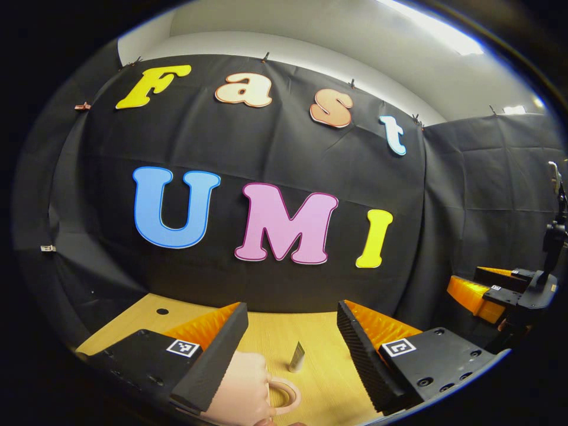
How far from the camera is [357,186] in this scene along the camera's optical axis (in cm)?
68.9

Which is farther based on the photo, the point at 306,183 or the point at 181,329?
the point at 306,183

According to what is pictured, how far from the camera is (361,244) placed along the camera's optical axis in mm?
695

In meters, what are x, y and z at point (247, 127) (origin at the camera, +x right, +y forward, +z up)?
(-0.138, 0.626, 0.358)

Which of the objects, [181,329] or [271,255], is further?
[271,255]

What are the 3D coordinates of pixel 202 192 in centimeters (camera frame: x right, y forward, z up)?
(-28.4, 60.9, 8.0)

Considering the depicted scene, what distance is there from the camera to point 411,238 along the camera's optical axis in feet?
2.389

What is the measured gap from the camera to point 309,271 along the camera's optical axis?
683mm

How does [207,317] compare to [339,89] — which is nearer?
[207,317]

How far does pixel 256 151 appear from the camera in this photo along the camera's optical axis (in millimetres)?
641

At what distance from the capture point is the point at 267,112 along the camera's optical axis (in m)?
0.633

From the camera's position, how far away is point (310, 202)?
0.667 m

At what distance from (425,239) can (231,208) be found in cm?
88.8

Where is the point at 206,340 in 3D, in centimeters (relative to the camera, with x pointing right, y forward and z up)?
(-4.6, 7.8, -8.2)

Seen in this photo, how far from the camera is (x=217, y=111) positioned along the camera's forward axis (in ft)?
1.974

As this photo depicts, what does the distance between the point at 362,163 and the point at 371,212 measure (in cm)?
22.9

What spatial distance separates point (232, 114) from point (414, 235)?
98.4 centimetres

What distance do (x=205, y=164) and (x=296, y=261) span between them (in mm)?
515

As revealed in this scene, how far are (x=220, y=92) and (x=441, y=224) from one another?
120.2 centimetres

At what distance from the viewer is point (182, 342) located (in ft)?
0.209

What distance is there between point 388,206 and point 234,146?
0.667 meters
